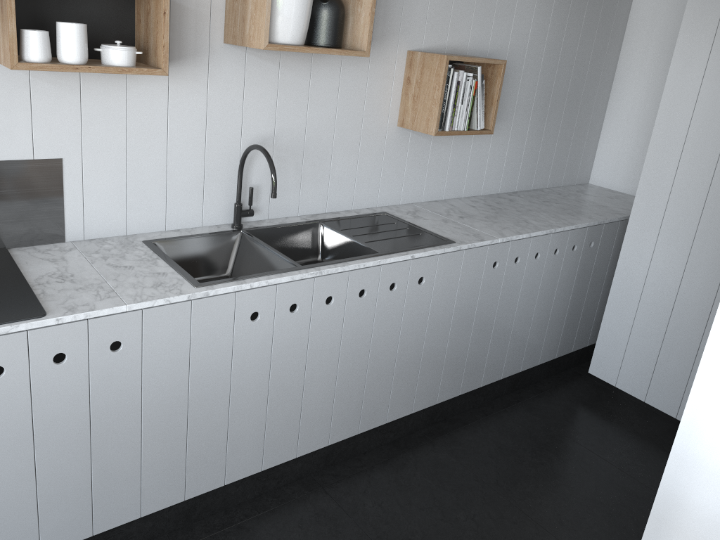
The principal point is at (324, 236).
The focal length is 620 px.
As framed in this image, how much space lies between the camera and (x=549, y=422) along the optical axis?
298cm

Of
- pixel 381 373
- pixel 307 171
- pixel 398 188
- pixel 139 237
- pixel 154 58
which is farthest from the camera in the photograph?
pixel 398 188

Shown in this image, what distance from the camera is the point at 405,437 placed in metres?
2.76

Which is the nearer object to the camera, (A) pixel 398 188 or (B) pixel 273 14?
(B) pixel 273 14

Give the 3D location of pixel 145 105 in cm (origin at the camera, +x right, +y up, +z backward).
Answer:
(-63, 46, -219)

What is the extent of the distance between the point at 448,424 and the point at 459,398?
0.44 feet

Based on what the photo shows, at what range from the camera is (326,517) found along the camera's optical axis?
2263 millimetres

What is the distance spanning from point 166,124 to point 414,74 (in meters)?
1.16

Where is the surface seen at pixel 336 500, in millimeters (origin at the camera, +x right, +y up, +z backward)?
(50, -998, -2353)

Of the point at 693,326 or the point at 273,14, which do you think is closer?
the point at 273,14

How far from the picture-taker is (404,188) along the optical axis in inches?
121

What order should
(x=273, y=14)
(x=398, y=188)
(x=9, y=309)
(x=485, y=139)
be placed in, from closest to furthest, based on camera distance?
(x=9, y=309) < (x=273, y=14) < (x=398, y=188) < (x=485, y=139)

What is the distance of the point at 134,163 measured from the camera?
2.23 m

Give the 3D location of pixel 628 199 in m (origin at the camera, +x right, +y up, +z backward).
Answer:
(1.82, 0.22, -3.73)

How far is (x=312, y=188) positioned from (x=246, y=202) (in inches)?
13.0

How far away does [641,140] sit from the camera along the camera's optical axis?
377cm

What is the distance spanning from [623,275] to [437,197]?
0.98m

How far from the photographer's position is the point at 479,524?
2.30 meters

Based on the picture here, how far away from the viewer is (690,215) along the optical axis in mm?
2773

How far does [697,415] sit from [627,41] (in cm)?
280

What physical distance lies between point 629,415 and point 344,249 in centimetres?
176

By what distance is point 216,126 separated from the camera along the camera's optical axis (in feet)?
7.79

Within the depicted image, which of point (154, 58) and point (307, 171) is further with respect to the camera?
point (307, 171)
